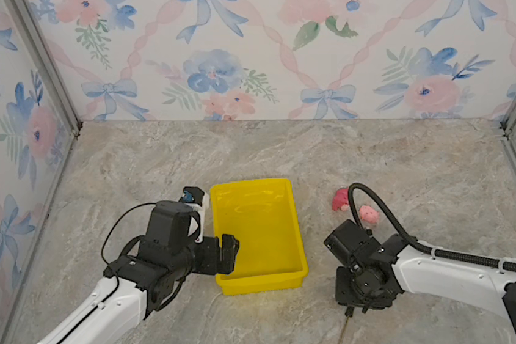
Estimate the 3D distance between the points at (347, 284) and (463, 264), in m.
0.300
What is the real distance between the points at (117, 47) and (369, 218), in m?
0.711
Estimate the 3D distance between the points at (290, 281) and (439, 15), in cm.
66.8
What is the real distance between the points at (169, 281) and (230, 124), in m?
0.652
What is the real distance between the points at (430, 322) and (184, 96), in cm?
78.8
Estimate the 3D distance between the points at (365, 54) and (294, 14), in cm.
20.6
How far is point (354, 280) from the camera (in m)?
0.788
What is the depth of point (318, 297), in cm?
92.8
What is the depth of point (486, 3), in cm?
99.5
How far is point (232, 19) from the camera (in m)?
1.028
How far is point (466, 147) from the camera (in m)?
1.172
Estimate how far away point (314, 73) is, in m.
1.143
